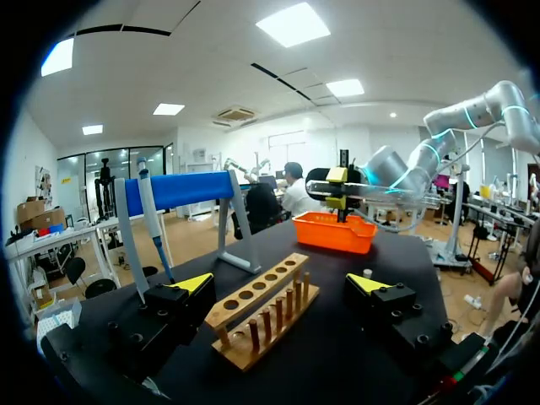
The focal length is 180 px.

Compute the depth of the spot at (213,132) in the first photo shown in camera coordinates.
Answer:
approximately 479 centimetres
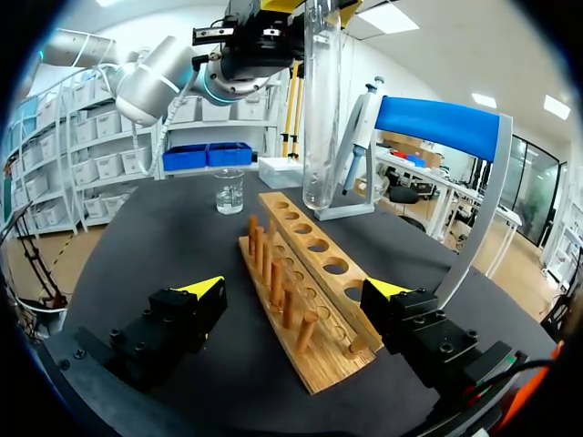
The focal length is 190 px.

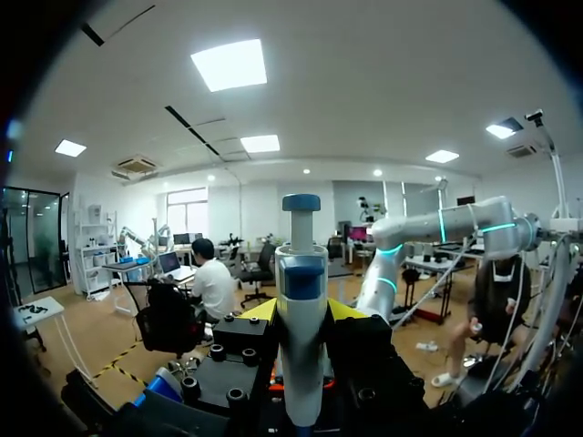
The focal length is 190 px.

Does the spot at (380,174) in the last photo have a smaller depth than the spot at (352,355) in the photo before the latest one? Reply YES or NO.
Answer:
NO
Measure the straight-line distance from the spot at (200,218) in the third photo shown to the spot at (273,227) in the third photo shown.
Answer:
approximately 223 centimetres
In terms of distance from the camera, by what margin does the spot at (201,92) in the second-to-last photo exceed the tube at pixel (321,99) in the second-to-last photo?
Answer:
approximately 12 centimetres
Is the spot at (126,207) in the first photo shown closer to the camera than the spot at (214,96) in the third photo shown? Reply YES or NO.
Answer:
YES
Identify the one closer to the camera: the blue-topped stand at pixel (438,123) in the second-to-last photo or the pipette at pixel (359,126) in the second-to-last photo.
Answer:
the blue-topped stand
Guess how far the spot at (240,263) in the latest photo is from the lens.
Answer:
approximately 316 centimetres
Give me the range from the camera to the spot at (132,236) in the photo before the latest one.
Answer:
approximately 27 centimetres
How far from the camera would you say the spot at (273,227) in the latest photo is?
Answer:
approximately 524 centimetres
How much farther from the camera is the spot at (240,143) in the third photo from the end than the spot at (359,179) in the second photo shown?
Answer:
330 centimetres
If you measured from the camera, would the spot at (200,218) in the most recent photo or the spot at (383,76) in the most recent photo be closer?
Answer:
the spot at (383,76) in the most recent photo
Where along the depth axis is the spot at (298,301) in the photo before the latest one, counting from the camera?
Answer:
approximately 19 centimetres
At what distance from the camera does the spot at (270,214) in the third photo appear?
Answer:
approximately 526 centimetres
